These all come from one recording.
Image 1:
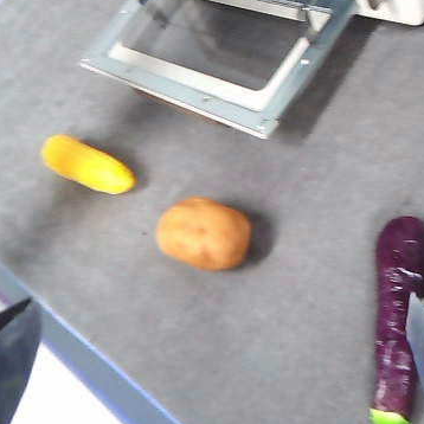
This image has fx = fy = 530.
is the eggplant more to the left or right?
right
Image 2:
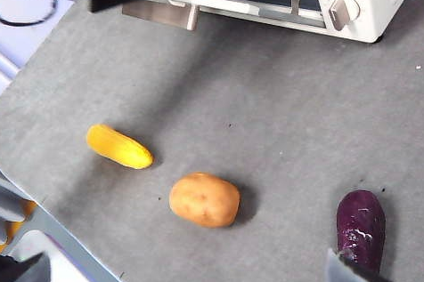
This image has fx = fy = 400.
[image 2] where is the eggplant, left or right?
right
